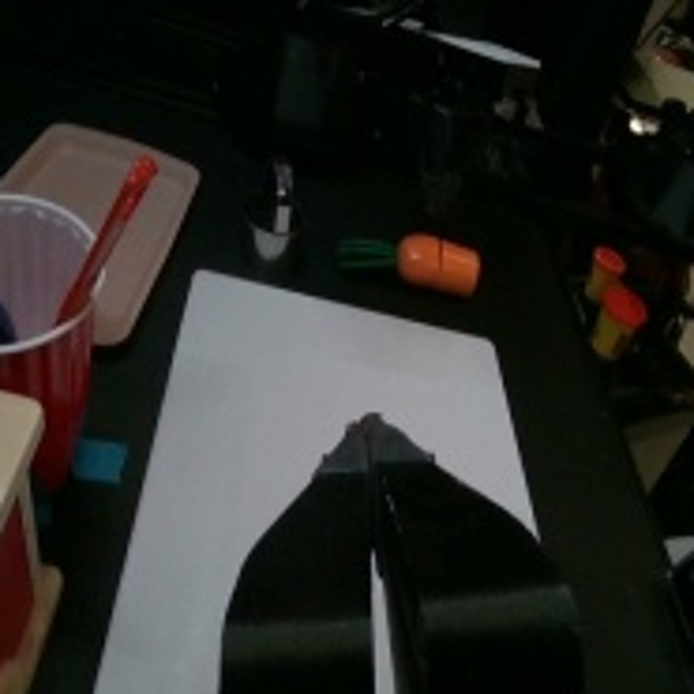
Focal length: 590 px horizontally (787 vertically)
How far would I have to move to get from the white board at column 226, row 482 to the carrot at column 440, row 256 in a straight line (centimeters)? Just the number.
26.0
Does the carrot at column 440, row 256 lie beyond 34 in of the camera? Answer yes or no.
no
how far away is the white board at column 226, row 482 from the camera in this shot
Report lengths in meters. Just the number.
0.376
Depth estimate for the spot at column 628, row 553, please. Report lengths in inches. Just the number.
16.7
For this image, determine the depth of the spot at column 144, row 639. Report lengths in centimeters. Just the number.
30.7
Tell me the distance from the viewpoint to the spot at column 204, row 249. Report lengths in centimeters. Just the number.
50.5
